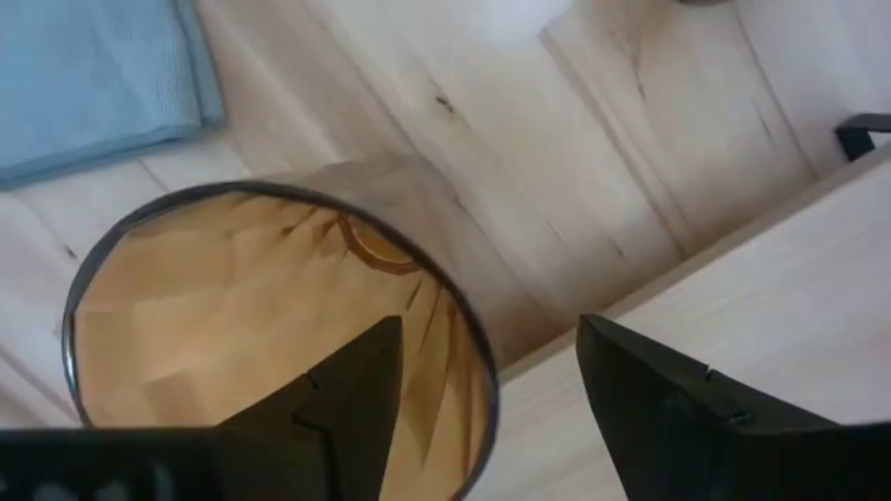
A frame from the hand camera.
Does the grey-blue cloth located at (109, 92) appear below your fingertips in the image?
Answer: no
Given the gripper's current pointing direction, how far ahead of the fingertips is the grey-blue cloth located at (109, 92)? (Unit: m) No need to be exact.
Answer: 0.13 m
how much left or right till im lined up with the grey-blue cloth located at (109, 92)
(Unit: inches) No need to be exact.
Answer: left 7 in
